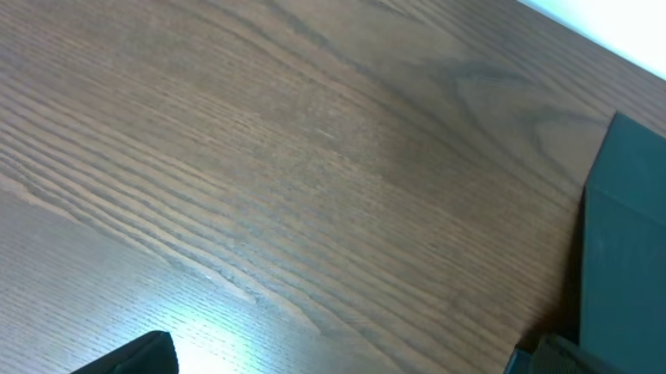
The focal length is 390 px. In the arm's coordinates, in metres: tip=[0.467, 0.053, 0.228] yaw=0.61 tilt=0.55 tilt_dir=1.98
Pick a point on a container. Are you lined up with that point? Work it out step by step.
Container: pixel (658, 263)
Where the gripper would land: (315, 278)
Offset right in the image ~ 0.300 m
Offset up in the image ~ 0.014 m
Image right, in the arm's axes = (cos(yaw), sin(yaw)) = (cos(0.61), sin(0.61)) = (0.820, 0.573)
Image up, in the arm's axes = (-sin(yaw), cos(yaw)) = (-0.573, 0.820)
Move = offset right * image right + offset up * image up = 0.300 * (0.820, 0.573) + 0.014 * (-0.573, 0.820) = (0.238, 0.183) m
Target = tip + move = (0.467, 0.053) + (0.238, 0.183) = (0.705, 0.236) m
Length of the move = sqrt(0.238**2 + 0.183**2) = 0.300 m
Lined up (within 0.02 m)? 0.300 >= 0.02, so no
